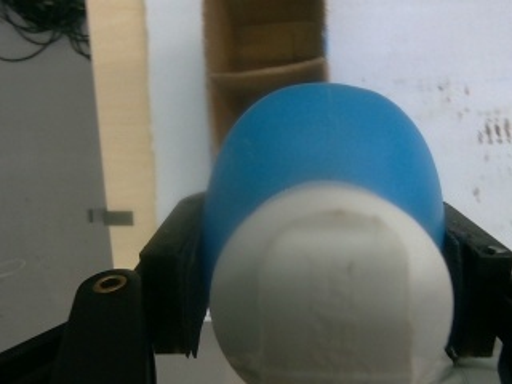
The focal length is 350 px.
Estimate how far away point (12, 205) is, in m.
1.147
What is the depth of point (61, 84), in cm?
108.8
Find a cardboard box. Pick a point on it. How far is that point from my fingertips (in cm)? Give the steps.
Where the fingertips would meet: pixel (306, 212), depth ~ 11.2 cm
Cardboard box: pixel (264, 34), depth ~ 42.4 cm
Ahead = object depth - fingertip depth = 42.4 - 11.2 = 31.2 cm
Right of the fingertips ~ -2.2 cm
Down from the fingertips ~ -20.0 cm
Straight-line distance = sqrt(ahead**2 + right**2 + down**2) = sqrt(31.2**2 + (-2.2)**2 + (-20.0)**2) = 37.1 cm
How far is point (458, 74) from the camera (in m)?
0.418
